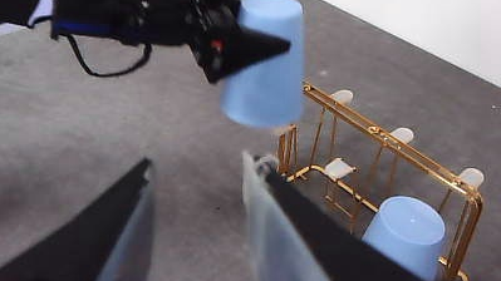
After going 19 cm forward, am I still short of the pale blue cup near (407,230)? Answer yes or no.

yes

In this picture, the pale blue cup near (407,230) is left of the gripper or right?

right

Need the vertical delta between the gripper's pointing axis and the pale blue cup near (407,230) in end-effector coordinates. (in centimetres)

23.6 cm down

